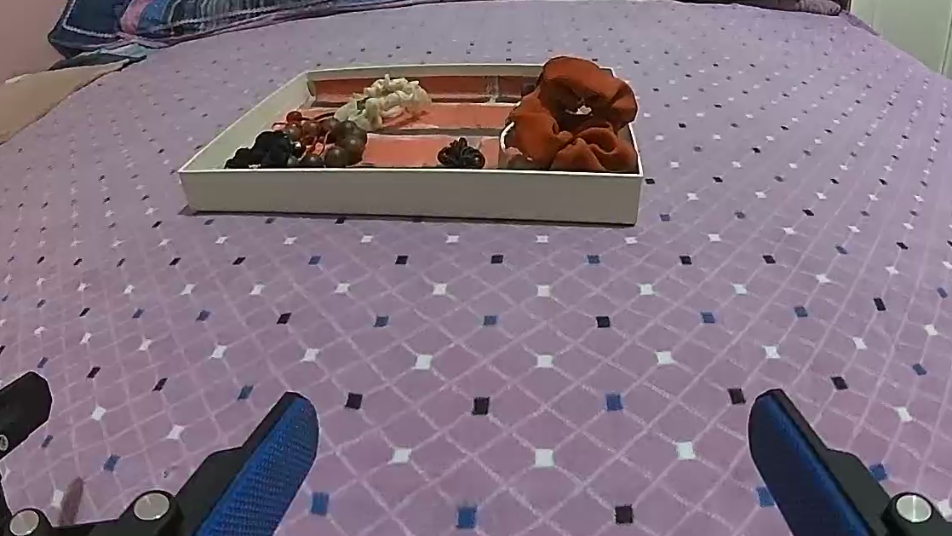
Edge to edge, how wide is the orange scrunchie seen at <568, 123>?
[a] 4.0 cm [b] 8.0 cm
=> b
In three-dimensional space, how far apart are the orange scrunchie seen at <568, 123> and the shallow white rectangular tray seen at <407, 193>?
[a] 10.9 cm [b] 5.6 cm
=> a
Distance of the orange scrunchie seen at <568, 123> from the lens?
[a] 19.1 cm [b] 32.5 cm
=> b
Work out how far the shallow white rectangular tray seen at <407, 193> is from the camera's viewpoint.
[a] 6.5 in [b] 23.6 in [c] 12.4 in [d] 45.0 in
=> c
